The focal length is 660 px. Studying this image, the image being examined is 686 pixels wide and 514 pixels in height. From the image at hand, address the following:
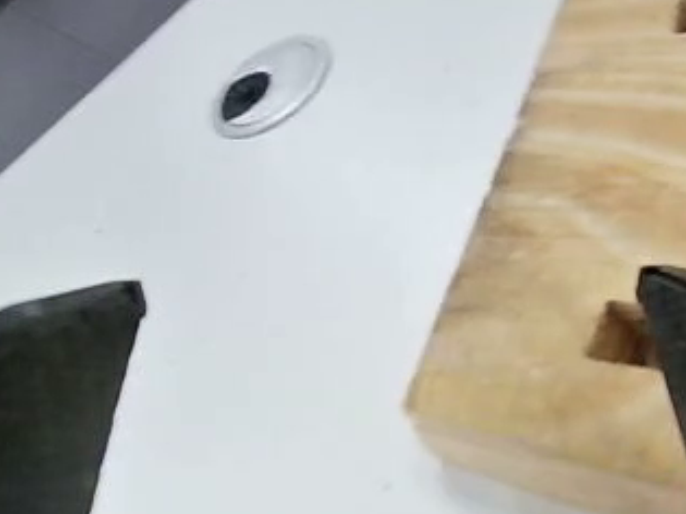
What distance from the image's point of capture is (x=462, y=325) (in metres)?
0.157

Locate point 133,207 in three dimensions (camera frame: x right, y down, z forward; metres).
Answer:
(-0.098, -0.023, 0.309)

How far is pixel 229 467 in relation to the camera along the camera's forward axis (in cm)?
19.7

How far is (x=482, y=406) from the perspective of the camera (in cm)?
14.3

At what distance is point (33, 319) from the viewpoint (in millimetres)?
70

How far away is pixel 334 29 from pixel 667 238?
0.222 metres

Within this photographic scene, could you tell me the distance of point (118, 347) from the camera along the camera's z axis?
0.294ft

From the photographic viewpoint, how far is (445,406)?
0.149 meters

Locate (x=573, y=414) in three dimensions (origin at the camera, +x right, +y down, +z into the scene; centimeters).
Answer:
(4.7, 3.2, 13.2)

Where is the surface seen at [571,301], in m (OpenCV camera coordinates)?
(0.051, 0.010, 0.145)

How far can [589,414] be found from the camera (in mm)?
131

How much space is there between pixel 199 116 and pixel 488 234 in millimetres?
205

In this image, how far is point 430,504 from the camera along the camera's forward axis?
159 mm

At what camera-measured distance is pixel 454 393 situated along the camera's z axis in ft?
0.488
